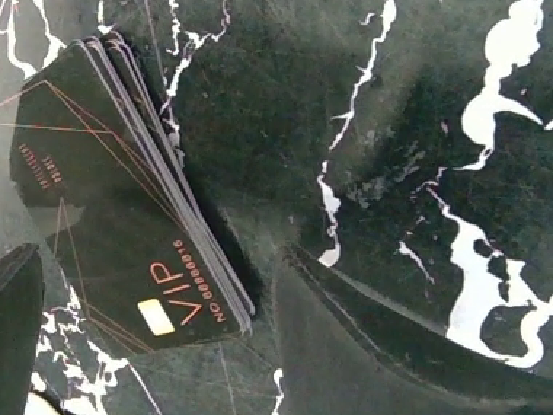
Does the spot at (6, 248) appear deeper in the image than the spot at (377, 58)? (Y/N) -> Y
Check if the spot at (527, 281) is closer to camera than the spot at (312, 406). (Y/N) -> N
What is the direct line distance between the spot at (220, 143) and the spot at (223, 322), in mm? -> approximately 48 millimeters
